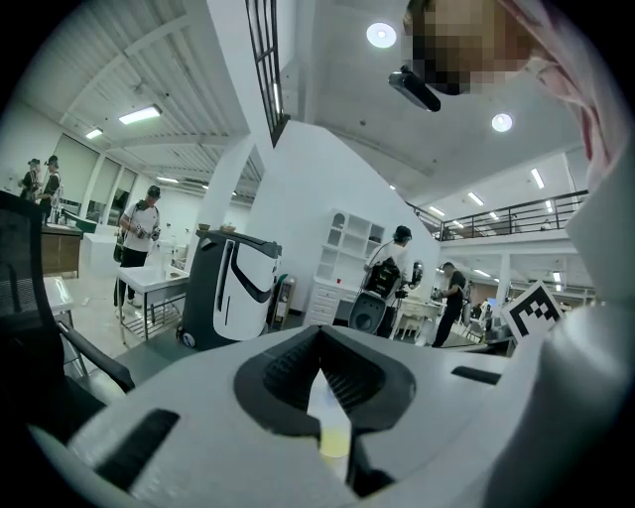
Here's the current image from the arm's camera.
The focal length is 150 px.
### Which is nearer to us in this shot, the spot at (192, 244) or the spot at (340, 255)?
the spot at (192, 244)

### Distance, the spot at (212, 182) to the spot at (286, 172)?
approx. 1.37 m

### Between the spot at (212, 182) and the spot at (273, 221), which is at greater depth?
the spot at (273, 221)

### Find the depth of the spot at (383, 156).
approx. 5.33 m

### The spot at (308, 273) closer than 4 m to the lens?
yes

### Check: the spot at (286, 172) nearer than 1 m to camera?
no

